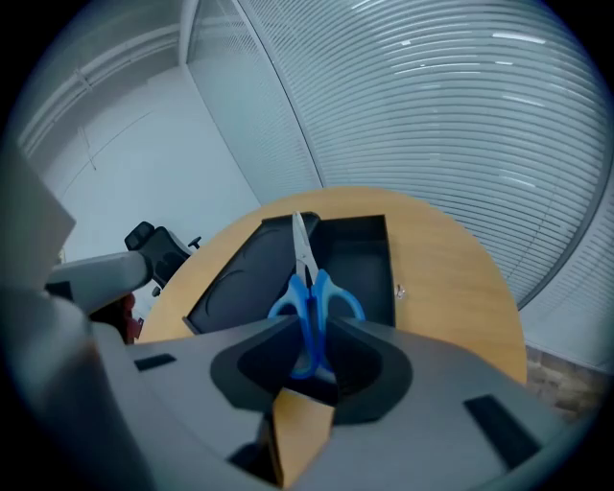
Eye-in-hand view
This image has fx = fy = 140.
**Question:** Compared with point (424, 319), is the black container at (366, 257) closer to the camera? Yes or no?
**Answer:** no

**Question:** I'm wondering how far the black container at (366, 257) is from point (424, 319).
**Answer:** 13.4 centimetres

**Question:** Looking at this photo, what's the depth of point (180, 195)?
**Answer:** 118.1 centimetres

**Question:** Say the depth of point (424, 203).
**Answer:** 29.8 centimetres

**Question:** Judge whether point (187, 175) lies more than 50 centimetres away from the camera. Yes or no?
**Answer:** yes

